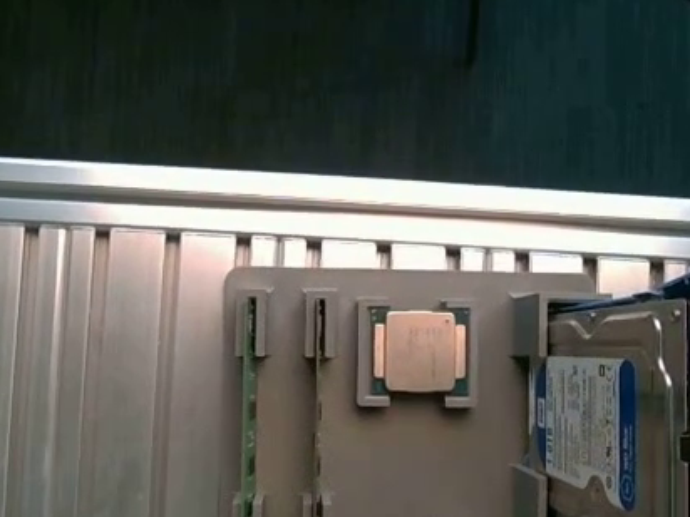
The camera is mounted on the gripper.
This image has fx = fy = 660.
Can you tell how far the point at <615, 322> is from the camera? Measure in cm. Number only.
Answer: 27.0
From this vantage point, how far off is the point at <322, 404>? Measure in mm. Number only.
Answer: 356
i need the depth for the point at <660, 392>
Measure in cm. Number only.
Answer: 23.5
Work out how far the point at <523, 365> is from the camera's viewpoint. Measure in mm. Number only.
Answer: 368
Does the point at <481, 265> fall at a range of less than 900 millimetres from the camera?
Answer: yep
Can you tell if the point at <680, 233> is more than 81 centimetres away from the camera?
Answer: nope
